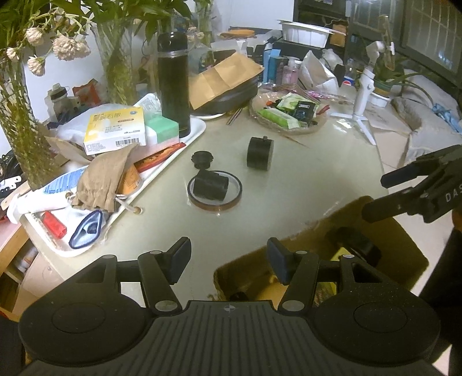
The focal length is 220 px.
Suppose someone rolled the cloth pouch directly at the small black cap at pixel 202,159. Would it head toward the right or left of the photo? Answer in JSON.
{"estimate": "right"}

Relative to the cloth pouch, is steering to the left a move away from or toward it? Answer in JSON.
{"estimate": "toward"}

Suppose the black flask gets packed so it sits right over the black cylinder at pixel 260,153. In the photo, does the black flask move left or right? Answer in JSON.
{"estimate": "right"}

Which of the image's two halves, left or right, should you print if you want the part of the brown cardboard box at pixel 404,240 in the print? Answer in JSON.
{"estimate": "right"}

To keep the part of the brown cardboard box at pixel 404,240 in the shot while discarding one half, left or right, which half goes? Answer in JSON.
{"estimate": "left"}

